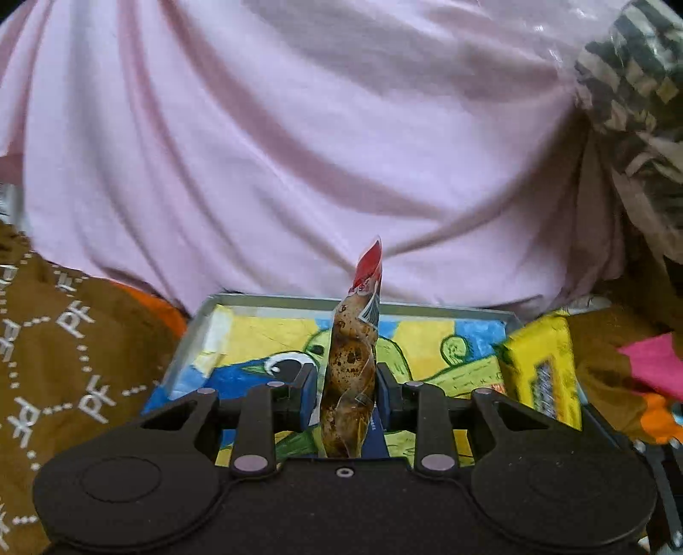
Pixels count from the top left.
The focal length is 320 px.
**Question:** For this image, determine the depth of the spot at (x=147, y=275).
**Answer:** The estimated depth of the spot at (x=147, y=275) from the camera is 29.6 centimetres.

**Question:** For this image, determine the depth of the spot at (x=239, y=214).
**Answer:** The estimated depth of the spot at (x=239, y=214) from the camera is 30.6 centimetres.

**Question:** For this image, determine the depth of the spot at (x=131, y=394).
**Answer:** The estimated depth of the spot at (x=131, y=394) from the camera is 21.7 centimetres.

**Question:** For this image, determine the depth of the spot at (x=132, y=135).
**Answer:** The estimated depth of the spot at (x=132, y=135) from the camera is 24.7 centimetres.

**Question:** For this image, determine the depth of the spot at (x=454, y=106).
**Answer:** The estimated depth of the spot at (x=454, y=106) from the camera is 31.0 centimetres.

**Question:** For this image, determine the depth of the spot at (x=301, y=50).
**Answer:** The estimated depth of the spot at (x=301, y=50) from the camera is 26.6 centimetres.

